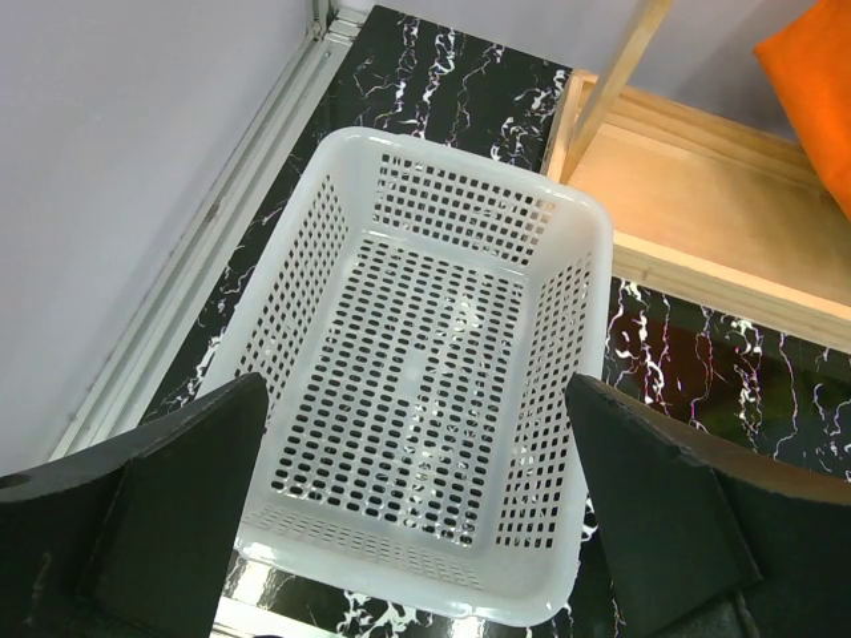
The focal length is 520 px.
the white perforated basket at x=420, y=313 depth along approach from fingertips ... 24.8 centimeters
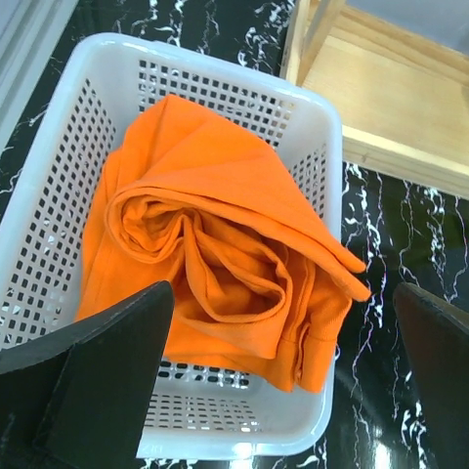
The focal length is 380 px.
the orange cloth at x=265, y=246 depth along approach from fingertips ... 10.8 centimeters
